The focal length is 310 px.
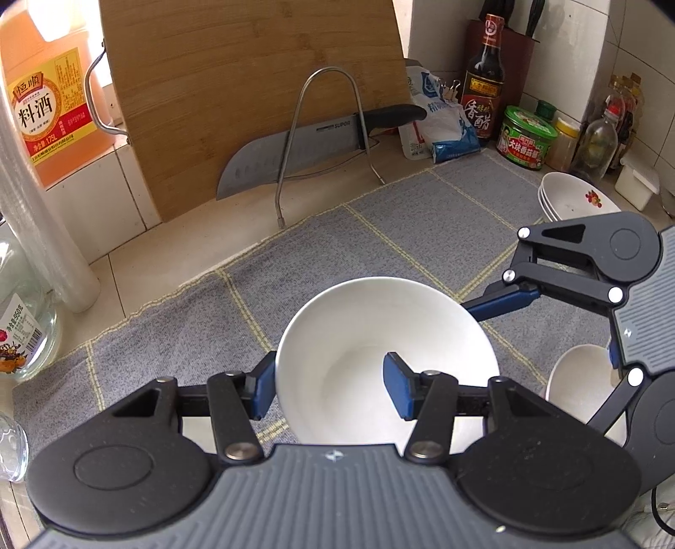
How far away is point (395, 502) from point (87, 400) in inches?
10.12

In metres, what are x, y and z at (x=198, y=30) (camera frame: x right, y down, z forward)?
(-0.114, -0.214, 0.181)

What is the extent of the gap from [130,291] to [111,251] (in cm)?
8.2

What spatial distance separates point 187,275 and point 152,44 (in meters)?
0.213

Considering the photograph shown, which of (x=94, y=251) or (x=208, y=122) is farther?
(x=94, y=251)

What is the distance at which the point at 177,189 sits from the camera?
0.763 ft

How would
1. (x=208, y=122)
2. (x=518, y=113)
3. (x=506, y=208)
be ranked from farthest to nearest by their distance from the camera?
(x=518, y=113) > (x=506, y=208) > (x=208, y=122)

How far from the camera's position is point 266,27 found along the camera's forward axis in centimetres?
21.7

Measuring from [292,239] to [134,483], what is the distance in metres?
0.269

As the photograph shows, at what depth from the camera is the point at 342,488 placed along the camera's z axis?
46 millimetres

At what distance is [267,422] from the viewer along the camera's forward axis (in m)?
0.191

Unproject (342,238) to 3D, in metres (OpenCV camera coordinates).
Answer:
(0.009, -0.044, 0.301)

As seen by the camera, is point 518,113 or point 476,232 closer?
point 476,232

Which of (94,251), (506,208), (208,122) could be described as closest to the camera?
(208,122)

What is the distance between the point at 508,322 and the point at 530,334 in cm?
2.4

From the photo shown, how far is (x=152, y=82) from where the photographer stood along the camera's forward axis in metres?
0.180

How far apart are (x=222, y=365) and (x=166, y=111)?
205mm

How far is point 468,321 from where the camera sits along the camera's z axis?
0.160 m

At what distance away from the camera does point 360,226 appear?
1.034 ft

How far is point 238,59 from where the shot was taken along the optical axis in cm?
21.6

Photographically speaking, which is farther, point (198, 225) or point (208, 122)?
point (198, 225)

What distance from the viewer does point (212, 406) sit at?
0.080 metres

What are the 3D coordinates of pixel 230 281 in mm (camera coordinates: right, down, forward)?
(-89, -2, 262)
